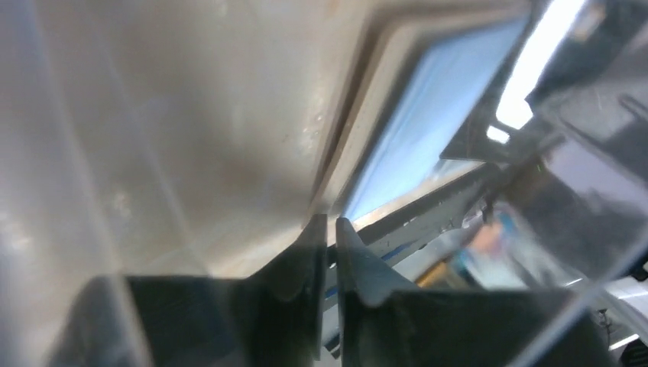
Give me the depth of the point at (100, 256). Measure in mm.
87 millimeters
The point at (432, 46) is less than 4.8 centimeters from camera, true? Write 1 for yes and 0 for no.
0
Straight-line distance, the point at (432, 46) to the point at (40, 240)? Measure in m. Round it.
0.11 meters
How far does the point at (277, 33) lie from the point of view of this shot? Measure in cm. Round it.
7 centimeters
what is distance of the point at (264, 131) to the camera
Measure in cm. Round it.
9 centimeters
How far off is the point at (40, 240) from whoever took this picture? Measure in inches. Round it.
3 inches
